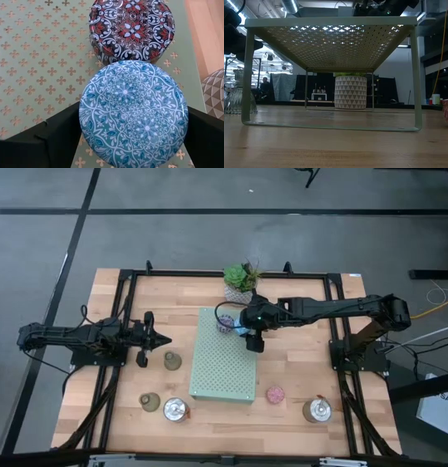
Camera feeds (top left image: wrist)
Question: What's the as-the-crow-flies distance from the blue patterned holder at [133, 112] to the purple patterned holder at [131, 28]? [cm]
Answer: 5.8

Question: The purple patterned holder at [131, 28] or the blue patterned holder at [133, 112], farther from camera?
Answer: purple patterned holder

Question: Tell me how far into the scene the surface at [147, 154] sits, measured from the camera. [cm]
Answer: 7.9

